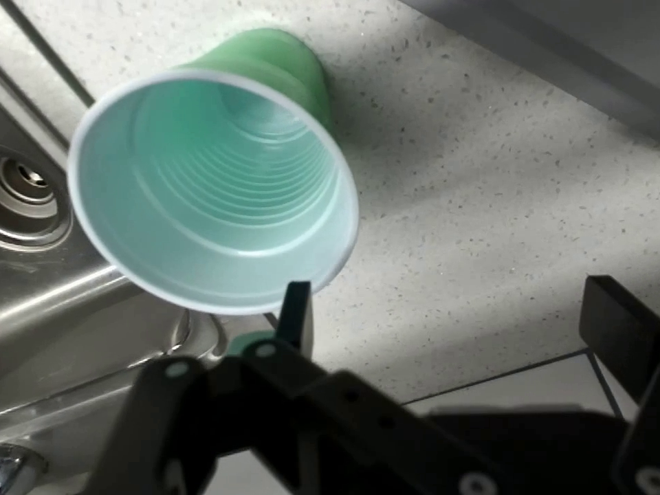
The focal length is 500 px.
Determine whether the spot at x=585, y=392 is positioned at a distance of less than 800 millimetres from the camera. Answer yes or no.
Yes
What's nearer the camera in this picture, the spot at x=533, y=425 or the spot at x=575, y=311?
spot at x=533, y=425
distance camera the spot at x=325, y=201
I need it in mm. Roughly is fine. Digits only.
203
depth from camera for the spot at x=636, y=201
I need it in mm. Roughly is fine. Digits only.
289
